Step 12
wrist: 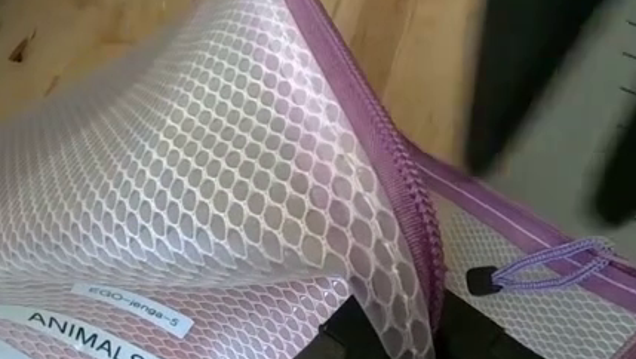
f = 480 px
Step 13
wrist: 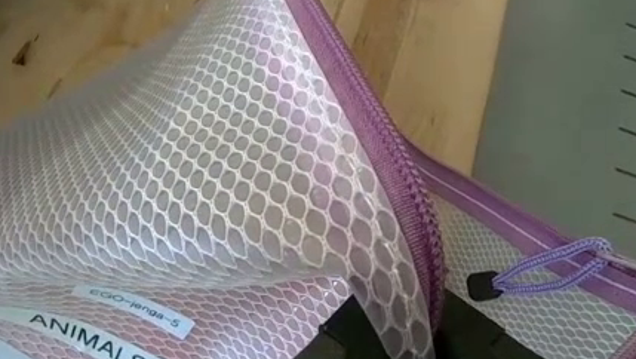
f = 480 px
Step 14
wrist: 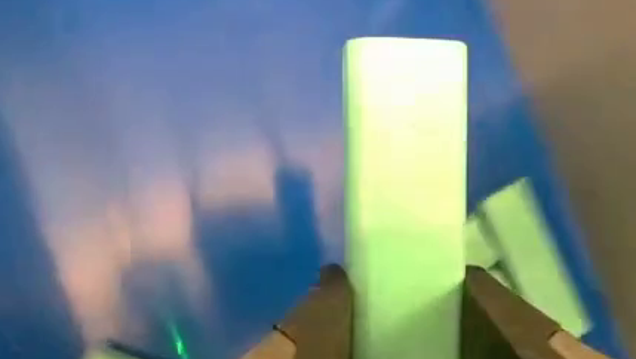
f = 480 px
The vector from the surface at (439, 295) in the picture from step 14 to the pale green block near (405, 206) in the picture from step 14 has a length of 0.7 inches.
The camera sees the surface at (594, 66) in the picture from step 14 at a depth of 9.1 inches.
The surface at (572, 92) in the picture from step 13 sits 12.5 inches from the camera.
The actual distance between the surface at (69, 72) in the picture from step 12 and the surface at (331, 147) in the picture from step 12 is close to 9.5 inches.
